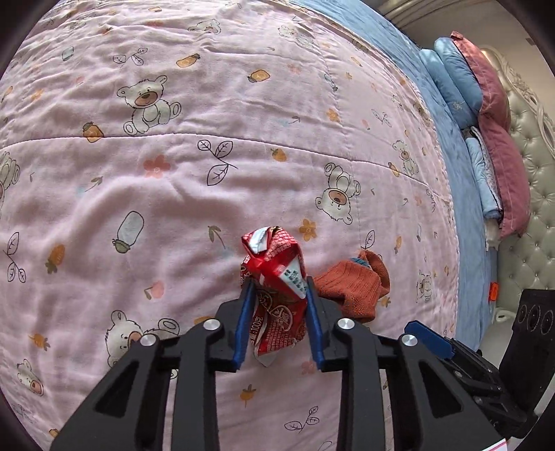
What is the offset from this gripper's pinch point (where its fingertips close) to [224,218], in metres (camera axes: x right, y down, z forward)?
(-0.035, -0.043, 0.009)

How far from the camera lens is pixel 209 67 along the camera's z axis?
0.468 feet

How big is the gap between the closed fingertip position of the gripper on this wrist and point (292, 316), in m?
0.03

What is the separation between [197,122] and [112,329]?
157 mm

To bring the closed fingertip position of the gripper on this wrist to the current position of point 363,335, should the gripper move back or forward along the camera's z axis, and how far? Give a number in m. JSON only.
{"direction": "back", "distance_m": 0.062}

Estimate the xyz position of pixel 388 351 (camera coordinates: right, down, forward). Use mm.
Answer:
(43, 47, 65)

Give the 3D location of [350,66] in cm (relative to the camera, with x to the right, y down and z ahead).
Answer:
(11.3, -25.7, 24.3)

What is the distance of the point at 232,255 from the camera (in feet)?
0.46

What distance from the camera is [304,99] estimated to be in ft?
0.62

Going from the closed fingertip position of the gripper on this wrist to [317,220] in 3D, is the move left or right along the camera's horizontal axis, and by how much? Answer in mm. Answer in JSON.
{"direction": "right", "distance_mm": 33}

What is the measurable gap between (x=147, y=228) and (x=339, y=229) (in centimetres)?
15.5

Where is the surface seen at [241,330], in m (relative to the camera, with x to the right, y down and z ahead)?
(-0.015, 0.039, 0.077)

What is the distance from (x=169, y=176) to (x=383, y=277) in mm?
193

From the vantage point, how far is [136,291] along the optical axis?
10.7 centimetres

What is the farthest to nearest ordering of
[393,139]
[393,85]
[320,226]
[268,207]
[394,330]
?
[393,85]
[393,139]
[394,330]
[320,226]
[268,207]

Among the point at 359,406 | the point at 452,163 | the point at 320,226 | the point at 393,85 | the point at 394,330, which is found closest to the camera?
the point at 359,406

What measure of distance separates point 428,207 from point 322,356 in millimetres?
310

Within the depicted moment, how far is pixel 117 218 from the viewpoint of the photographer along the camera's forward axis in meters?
0.11

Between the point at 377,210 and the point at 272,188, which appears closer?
the point at 272,188

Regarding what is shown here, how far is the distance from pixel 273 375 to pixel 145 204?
0.15 meters

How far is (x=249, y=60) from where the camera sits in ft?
0.54

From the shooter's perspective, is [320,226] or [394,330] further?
[394,330]

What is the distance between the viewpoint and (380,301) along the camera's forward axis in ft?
0.66

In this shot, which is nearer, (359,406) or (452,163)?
(359,406)

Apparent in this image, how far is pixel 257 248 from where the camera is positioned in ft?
0.34

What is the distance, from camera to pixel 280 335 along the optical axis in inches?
4.44
